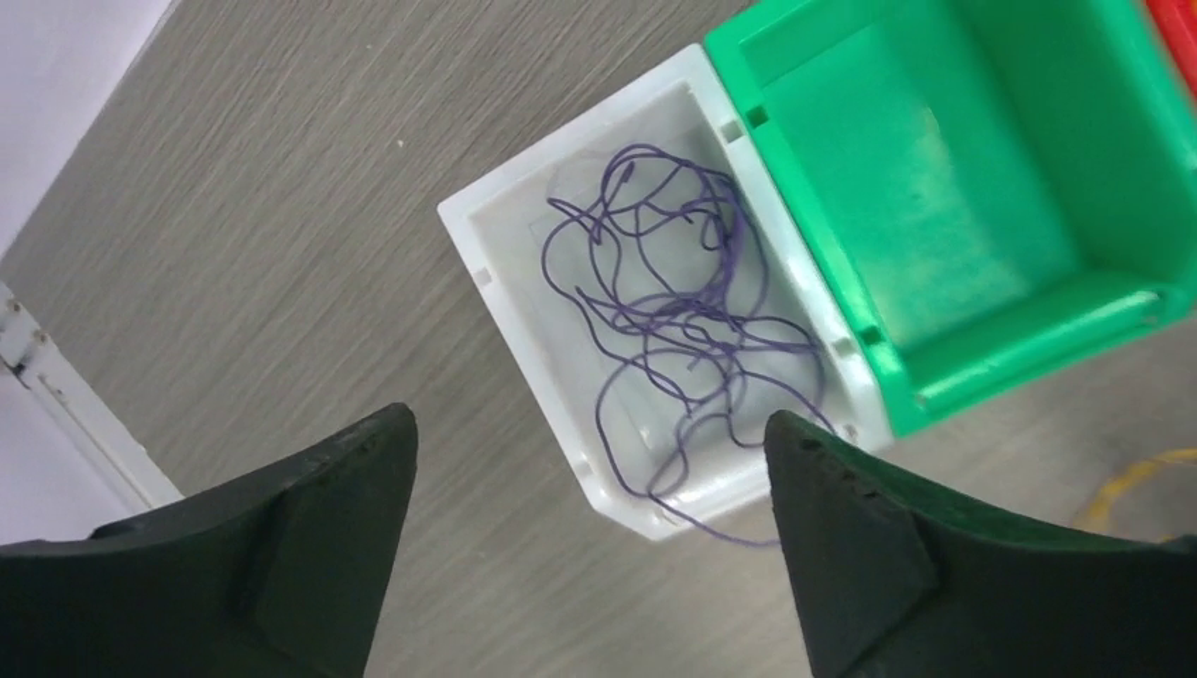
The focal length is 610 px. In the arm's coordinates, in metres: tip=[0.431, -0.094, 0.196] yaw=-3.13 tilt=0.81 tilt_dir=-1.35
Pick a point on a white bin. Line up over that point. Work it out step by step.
White bin: at (671, 112)
Where the gripper would land: (663, 352)
Gap right in the picture ≈ 0.009 m
Gap up in the picture ≈ 0.101 m
Picture right, in the arm's axes = (cos(yaw), sin(yaw)) = (cos(-3.13), sin(-3.13)) = (-1.000, -0.012)
Picture up, in the arm's axes = (-sin(yaw), cos(yaw)) = (0.012, -1.000)
Move = gap right × picture right + gap up × picture up = 0.009 × (-1.000, -0.012) + 0.101 × (0.012, -1.000) = (-0.008, -0.101) m
Target = tip + move = (0.431, -0.094) + (-0.008, -0.101) = (0.423, -0.195) m
Distance to move = √((-0.008)² + (-0.101)²) = 0.101 m
Lined up already (within 0.02 m)? 0.101 ≥ 0.02, so no
